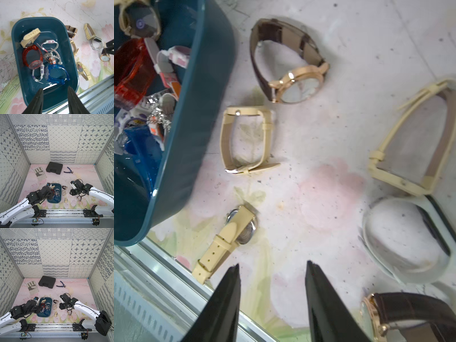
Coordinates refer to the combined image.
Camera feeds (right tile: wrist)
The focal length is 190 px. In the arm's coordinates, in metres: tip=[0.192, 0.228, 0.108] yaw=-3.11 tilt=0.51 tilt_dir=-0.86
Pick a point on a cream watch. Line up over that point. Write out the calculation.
Cream watch: at (237, 228)
Spot straight below the gripper: (305, 215)
Error right in the image ≈ -0.063 m
Error up in the image ≈ -0.014 m
Image right, in the arm's axes = (cos(yaw), sin(yaw)) = (cos(-3.11), sin(-3.11)) = (-1.000, -0.032)
Image up, in the arm's axes = (-sin(yaw), cos(yaw)) = (0.032, -1.000)
Move = error right × image right + error up × image up = -0.063 × (-1.000, -0.032) + (-0.014) × (0.032, -1.000) = (0.063, 0.016) m
Goal = tip + move = (0.192, 0.228) + (0.063, 0.016) = (0.255, 0.244) m
Distance to move = √(0.063² + 0.016²) = 0.065 m
Already lined up (within 0.02 m)? 0.065 ≥ 0.02, so no
